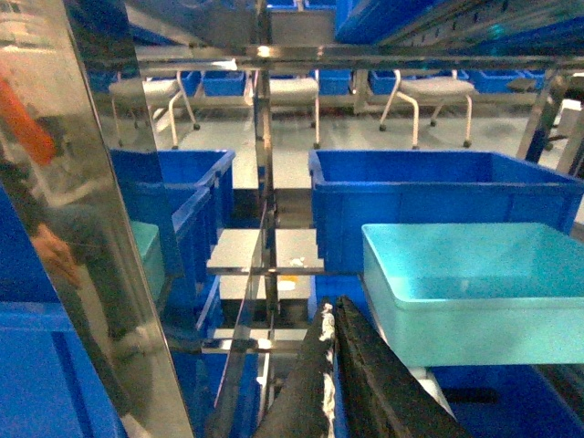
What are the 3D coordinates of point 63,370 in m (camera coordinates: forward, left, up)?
(0.281, 0.180, -0.111)

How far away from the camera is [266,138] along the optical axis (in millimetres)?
899

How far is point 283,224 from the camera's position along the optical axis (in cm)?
94.2

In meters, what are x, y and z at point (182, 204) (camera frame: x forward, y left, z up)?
(0.548, 0.173, 0.032)

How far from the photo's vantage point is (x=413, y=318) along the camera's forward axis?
1.389ft

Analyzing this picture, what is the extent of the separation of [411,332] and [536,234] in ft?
1.197

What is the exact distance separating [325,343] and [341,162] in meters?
0.909

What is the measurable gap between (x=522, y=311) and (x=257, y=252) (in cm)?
43.9

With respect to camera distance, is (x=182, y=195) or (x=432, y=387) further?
(x=182, y=195)

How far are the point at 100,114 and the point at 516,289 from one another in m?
0.697

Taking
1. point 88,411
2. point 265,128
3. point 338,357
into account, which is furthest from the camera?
point 265,128

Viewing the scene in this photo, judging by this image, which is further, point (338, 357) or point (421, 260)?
point (421, 260)

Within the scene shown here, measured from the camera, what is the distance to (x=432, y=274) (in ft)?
2.153

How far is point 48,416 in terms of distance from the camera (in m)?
0.303

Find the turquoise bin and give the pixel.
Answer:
(474, 292)

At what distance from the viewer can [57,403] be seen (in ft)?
0.972

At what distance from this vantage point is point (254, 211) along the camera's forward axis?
38.24 inches

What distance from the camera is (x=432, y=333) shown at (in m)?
0.432
